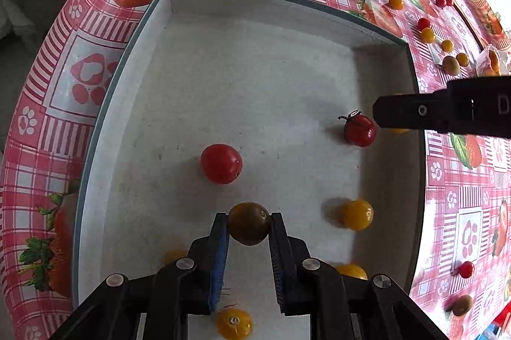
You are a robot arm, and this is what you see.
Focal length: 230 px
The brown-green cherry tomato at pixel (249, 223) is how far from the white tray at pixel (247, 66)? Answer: Around 0.112 m.
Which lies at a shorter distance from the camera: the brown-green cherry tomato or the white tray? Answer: I'd say the brown-green cherry tomato.
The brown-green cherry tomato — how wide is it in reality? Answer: It's about 0.021 m across.
